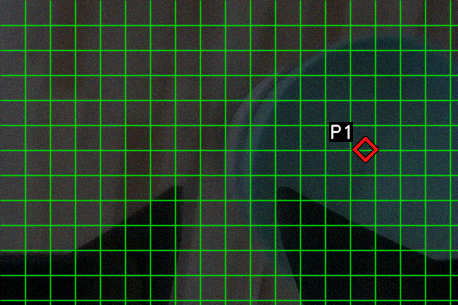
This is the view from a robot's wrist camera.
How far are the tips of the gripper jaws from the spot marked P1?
It measures 5.6 in.
